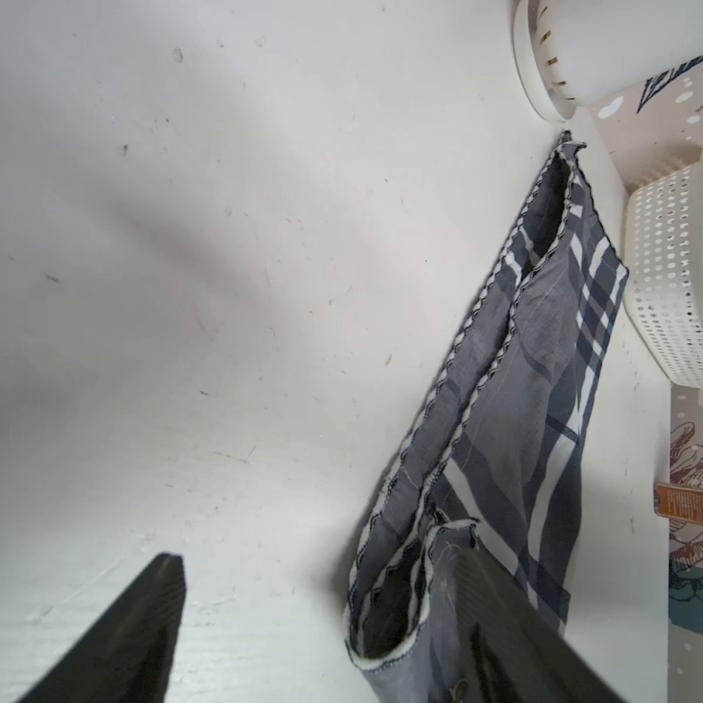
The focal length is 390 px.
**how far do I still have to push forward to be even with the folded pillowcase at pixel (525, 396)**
196 millimetres more.

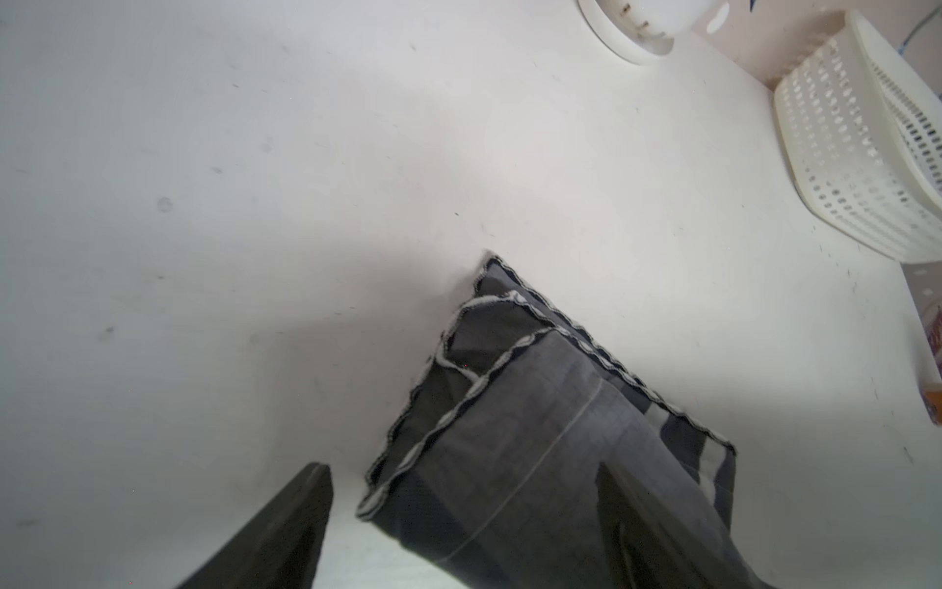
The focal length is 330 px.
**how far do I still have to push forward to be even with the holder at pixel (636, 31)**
287 millimetres more.

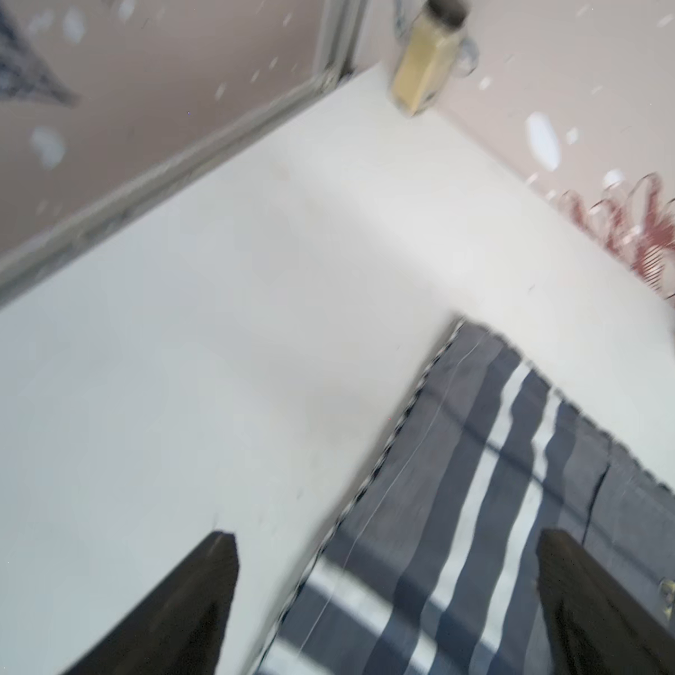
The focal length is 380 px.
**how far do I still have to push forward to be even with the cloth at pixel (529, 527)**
129 millimetres more.

